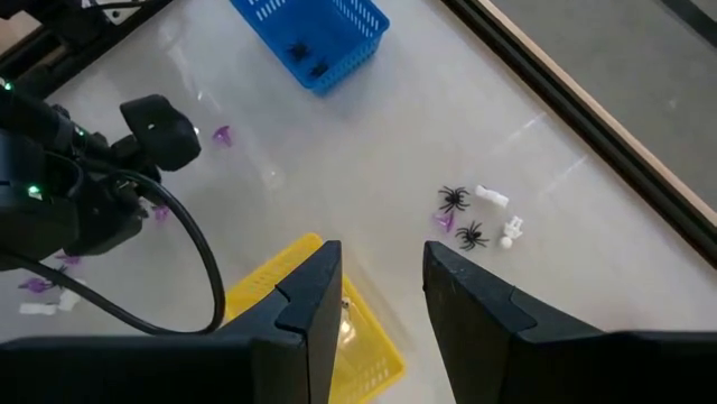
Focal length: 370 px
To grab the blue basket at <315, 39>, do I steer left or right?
left

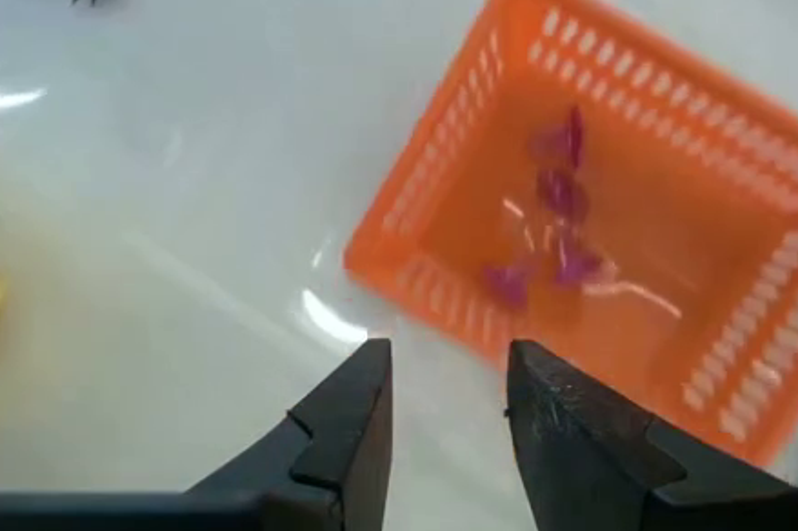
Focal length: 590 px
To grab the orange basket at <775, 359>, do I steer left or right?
right

